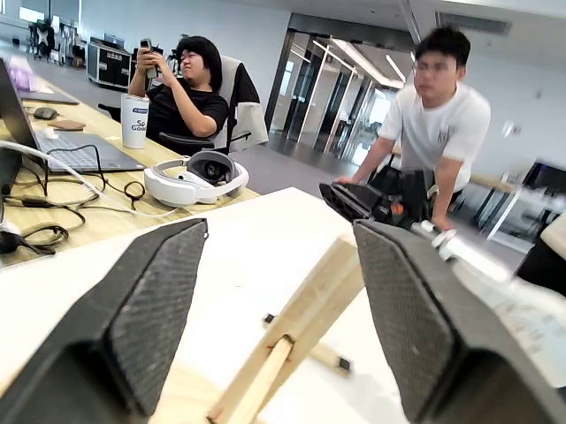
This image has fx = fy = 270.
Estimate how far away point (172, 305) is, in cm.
7.2
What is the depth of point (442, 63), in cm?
100.8
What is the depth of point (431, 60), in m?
1.020
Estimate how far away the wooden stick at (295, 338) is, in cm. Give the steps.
Physical size ~ 2.8 cm
Opposite edges: (274, 322), (310, 350)
Apparent size = sqrt((310 - 274)**2 + (350 - 322)**2) = 46 px
Distance from the camera = focal length * physical size / apparent size = 270 * 2.8 / 46 = 16.4 cm
